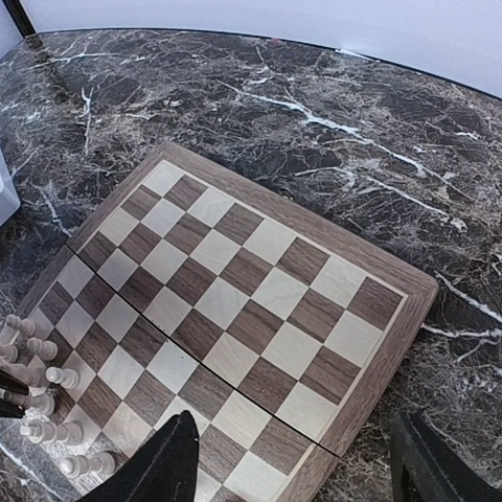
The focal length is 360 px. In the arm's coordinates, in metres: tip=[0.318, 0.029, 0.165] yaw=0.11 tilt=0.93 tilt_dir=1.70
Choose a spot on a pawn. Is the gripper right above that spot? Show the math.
Pawn: at (45, 350)
Where the gripper would land: (300, 430)
Offset right in the image ≈ -0.199 m
Offset up in the image ≈ 0.041 m
Image right, in the arm's axes = (cos(yaw), sin(yaw)) = (cos(0.11), sin(0.11)) = (0.994, 0.110)
Image up, in the arm's axes = (-sin(yaw), cos(yaw)) = (-0.110, 0.994)
Move = offset right × image right + offset up × image up = -0.199 × (0.994, 0.110) + 0.041 × (-0.110, 0.994) = (-0.202, 0.019) m
Target = tip + move = (0.318, 0.029) + (-0.202, 0.019) = (0.116, 0.048) m
Length of the move = √((-0.202)² + 0.019²) = 0.203 m
Lined up (within 0.02 m)? 0.203 ≥ 0.02, so no
